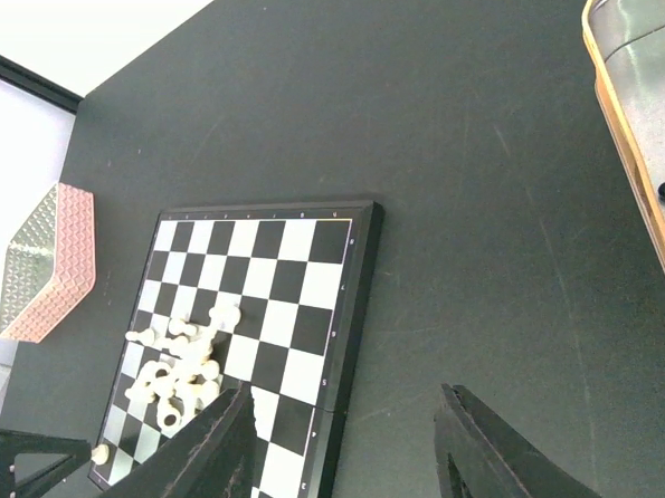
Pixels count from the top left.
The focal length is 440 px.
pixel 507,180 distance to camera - 260mm
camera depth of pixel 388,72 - 344mm
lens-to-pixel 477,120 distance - 284mm
